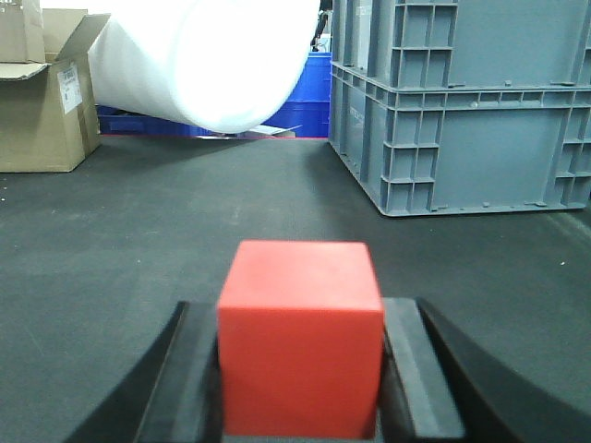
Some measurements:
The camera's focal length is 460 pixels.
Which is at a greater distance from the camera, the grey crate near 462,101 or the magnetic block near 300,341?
The grey crate.
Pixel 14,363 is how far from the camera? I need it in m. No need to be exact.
Roughly 0.51 metres.
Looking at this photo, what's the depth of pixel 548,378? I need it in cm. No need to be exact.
Roughly 49 centimetres.
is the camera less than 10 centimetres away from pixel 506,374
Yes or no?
Yes.
